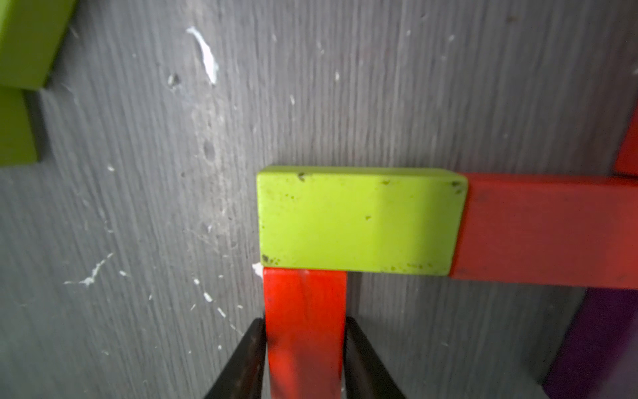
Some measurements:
Query: Determine whether the lime foot block at x=358, y=220 is within 5 in of the end-effector fingertips.
Result: Yep
Query: quick one: wrist camera frame, up or down for the fingers to point at the red stem block at x=546, y=227
Answer in a sentence.
Result: For the fingers to point right at the red stem block at x=546, y=227, the wrist-cam view says move up.
Query: Relative to where the hand is now, is the red stem block at x=546, y=227 left or right? Answer in a sentence.
Result: The red stem block at x=546, y=227 is positioned to the gripper's right.
